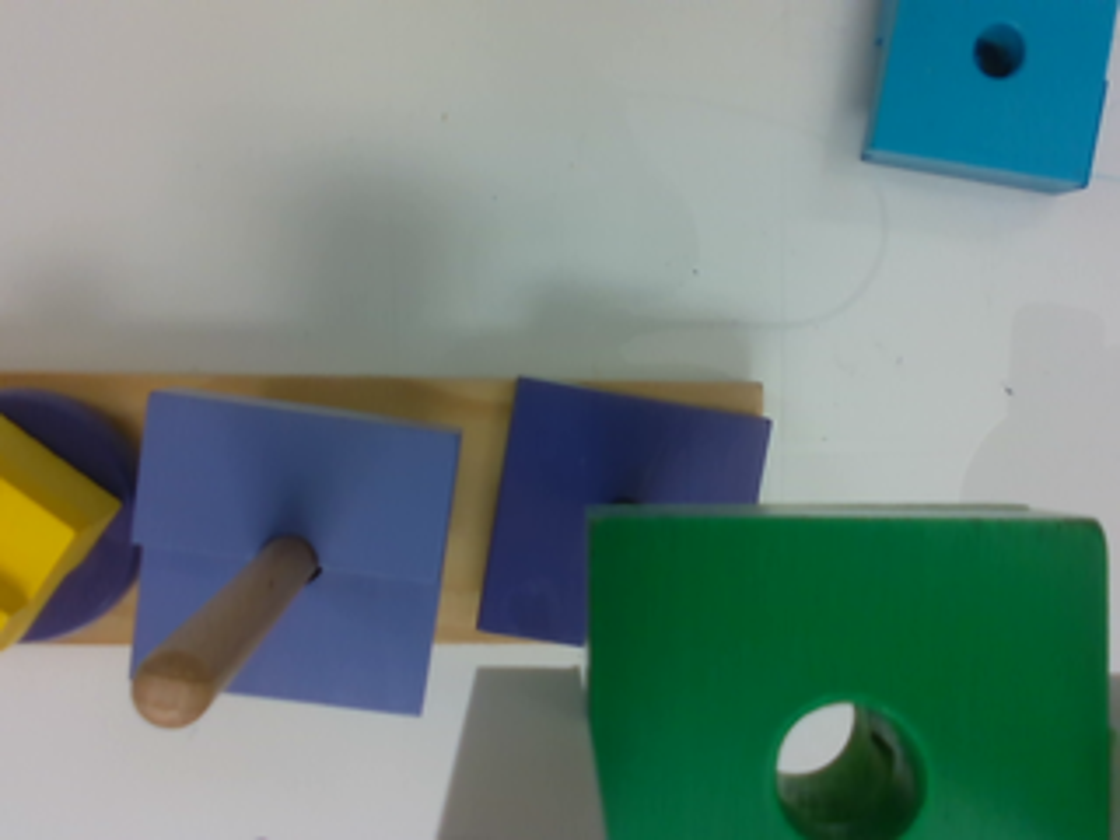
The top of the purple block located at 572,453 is 34 millimetres above the table.
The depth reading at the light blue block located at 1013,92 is 330 millimetres.
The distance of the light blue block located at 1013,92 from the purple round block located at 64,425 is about 299 millimetres.
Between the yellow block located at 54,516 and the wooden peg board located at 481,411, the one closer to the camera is the yellow block.
